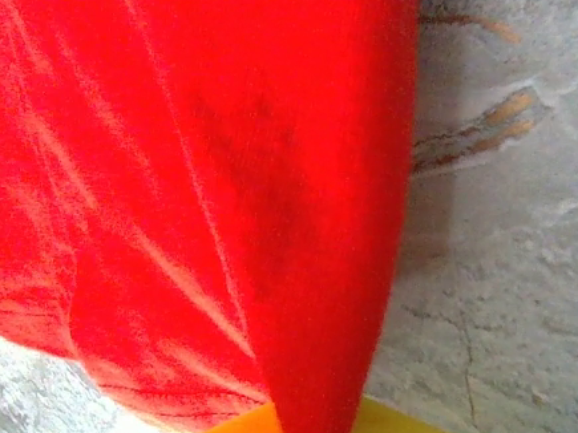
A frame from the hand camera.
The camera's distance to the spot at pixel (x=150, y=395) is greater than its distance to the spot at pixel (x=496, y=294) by 6.2 cm.
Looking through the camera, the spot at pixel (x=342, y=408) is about 8.1 cm away.
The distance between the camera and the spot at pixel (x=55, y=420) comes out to 21.2 cm.
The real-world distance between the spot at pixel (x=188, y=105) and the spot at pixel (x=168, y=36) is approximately 1.2 cm.
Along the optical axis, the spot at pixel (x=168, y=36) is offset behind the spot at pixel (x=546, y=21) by 2.9 cm.
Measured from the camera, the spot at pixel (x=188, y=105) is 9.4 cm away.
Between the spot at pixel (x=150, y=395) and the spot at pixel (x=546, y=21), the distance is 12.7 cm.
